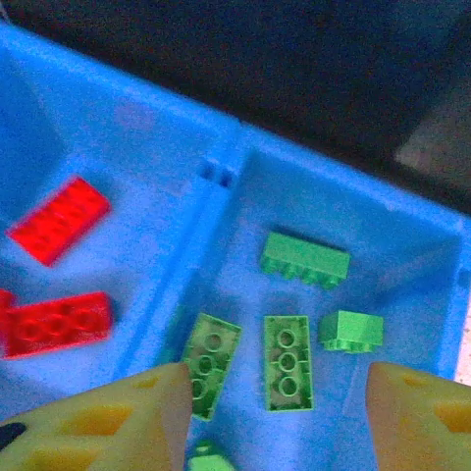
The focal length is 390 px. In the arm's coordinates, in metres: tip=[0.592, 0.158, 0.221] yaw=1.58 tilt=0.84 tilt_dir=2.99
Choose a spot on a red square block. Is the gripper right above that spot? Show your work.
Red square block: at (56, 225)
Spot straight below the gripper: (228, 384)
Error right in the image: about -0.128 m
Error up in the image: about 0.107 m
Image right, in the arm's axes = (cos(yaw), sin(yaw)) = (cos(1.58), sin(1.58)) = (-0.009, 1.000)
Image up, in the arm's axes = (-sin(yaw), cos(yaw)) = (-1.000, -0.009)
Move = error right * image right + error up * image up = -0.128 * (-0.009, 1.000) + 0.107 * (-1.000, -0.009) = (-0.106, -0.129) m
New position = tip + move = (0.592, 0.158) + (-0.106, -0.129) = (0.486, 0.029) m
Length of the move = sqrt((-0.106)^2 + (-0.129)^2) = 0.167 m
Lined up (within 0.02 m)? 0.167 >= 0.02, so no
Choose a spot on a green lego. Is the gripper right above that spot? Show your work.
Green lego: at (215, 338)
Spot straight below the gripper: (228, 384)
Error right in the image: about -0.011 m
Error up in the image: about 0.031 m
Image right, in the arm's axes = (cos(yaw), sin(yaw)) = (cos(1.58), sin(1.58)) = (-0.009, 1.000)
Image up, in the arm's axes = (-sin(yaw), cos(yaw)) = (-1.000, -0.009)
Move = error right * image right + error up * image up = -0.011 * (-0.009, 1.000) + 0.031 * (-1.000, -0.009) = (-0.031, -0.011) m
New position = tip + move = (0.592, 0.158) + (-0.031, -0.011) = (0.561, 0.147) m
Length of the move = sqrt((-0.031)^2 + (-0.011)^2) = 0.033 m
Lined up (within 0.02 m)? 0.033 >= 0.02, so no
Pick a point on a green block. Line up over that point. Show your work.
Green block: at (287, 336)
Spot straight below the gripper: (228, 384)
Error right in the image: about 0.040 m
Error up in the image: about 0.033 m
Image right, in the arm's axes = (cos(yaw), sin(yaw)) = (cos(1.58), sin(1.58)) = (-0.009, 1.000)
Image up, in the arm's axes = (-sin(yaw), cos(yaw)) = (-1.000, -0.009)
Move = error right * image right + error up * image up = 0.040 * (-0.009, 1.000) + 0.033 * (-1.000, -0.009) = (-0.033, 0.040) m
New position = tip + move = (0.592, 0.158) + (-0.033, 0.040) = (0.559, 0.198) m
Length of the move = sqrt((-0.033)^2 + 0.040^2) = 0.052 m
Lined up already (within 0.02 m)? 0.052 >= 0.02, so no
